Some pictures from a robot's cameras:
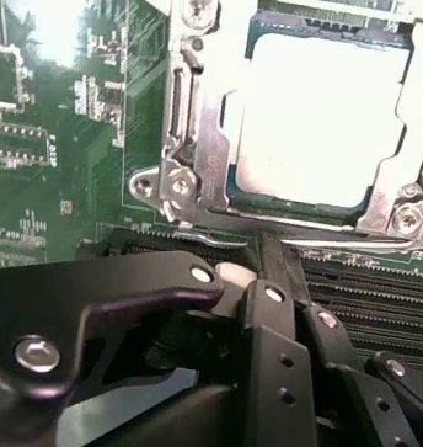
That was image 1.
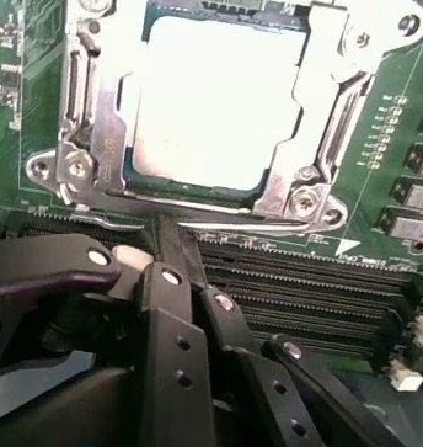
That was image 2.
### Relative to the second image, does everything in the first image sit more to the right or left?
Right.

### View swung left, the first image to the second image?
No.

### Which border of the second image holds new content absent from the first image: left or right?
Right.

